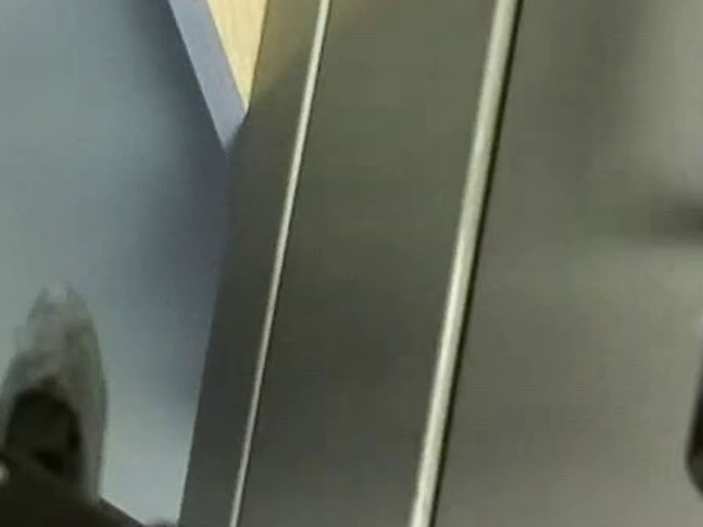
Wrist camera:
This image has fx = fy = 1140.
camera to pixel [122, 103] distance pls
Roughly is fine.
50 cm

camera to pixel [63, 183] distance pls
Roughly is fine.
61 cm

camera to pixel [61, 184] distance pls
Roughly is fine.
62 cm

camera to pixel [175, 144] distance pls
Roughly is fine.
47 cm

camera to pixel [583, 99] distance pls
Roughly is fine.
28 cm

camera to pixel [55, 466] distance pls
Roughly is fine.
12 cm

